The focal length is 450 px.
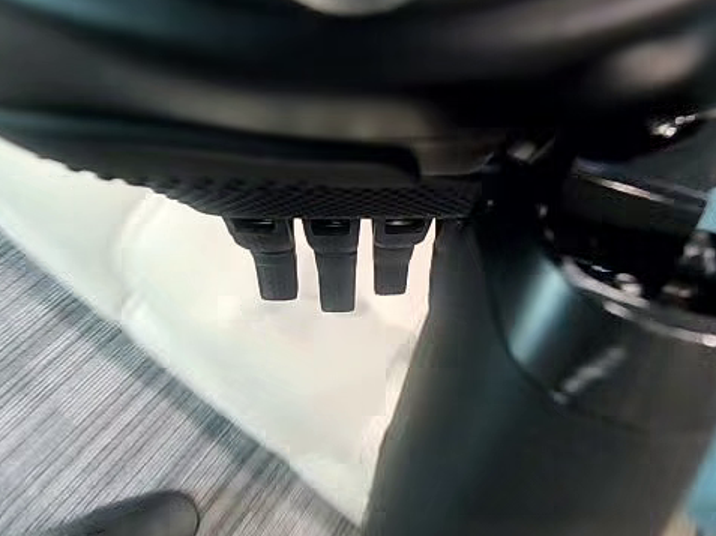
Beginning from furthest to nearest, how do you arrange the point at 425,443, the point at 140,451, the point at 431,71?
the point at 140,451
the point at 425,443
the point at 431,71

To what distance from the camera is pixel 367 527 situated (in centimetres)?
10.9

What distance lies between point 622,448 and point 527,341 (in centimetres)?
2.1

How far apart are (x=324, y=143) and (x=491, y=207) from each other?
0.028 meters

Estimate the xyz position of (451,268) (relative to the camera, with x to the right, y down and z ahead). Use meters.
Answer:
(0.016, 0.000, 0.078)

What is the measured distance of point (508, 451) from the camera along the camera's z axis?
0.230 ft

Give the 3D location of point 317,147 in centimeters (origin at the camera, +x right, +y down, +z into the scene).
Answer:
(-0.6, -1.7, 6.4)

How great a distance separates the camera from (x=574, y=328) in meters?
0.060

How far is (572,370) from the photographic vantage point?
2.39 inches

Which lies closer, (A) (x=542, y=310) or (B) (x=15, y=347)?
(A) (x=542, y=310)

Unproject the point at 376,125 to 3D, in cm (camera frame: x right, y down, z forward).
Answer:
(0.2, -1.9, 6.0)

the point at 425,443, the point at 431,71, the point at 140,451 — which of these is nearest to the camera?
the point at 431,71

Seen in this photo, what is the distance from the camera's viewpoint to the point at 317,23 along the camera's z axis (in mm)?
49

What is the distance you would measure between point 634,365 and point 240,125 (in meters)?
0.061

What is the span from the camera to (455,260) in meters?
0.077

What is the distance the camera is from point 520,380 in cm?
6.5

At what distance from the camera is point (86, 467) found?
0.571 metres

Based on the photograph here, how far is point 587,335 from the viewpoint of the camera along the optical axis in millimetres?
59

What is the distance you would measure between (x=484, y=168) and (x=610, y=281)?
0.025 m

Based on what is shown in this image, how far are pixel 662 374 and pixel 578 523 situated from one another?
31mm

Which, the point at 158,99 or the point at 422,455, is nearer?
the point at 158,99
